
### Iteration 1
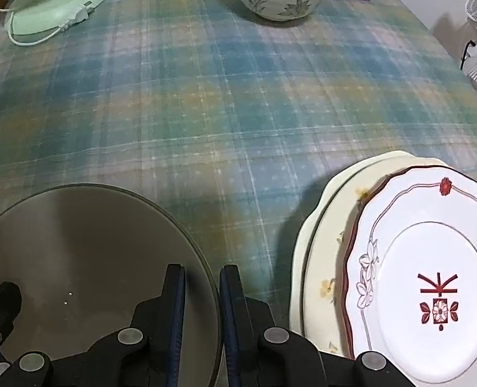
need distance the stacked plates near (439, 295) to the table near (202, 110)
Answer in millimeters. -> 237 mm
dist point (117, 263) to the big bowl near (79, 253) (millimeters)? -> 22 mm

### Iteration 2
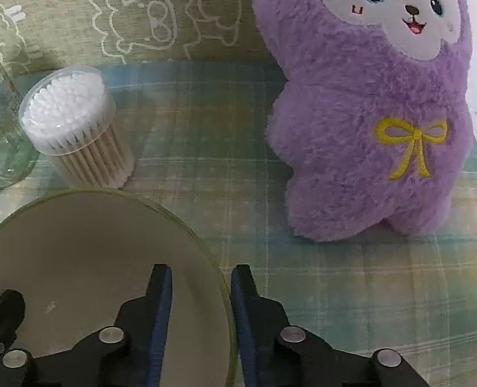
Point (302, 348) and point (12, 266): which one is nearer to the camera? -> point (302, 348)
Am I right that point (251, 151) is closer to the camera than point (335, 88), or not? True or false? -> false
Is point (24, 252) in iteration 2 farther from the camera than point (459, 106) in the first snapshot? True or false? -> false
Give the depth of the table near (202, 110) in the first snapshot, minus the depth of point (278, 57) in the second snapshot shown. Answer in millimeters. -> 97 mm
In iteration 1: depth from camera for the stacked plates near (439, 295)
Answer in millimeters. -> 179 mm
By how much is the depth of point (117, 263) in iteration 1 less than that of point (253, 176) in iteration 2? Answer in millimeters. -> 68 mm
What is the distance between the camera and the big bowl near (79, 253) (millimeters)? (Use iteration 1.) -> 145 mm
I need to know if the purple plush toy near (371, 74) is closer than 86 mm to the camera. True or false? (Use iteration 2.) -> false
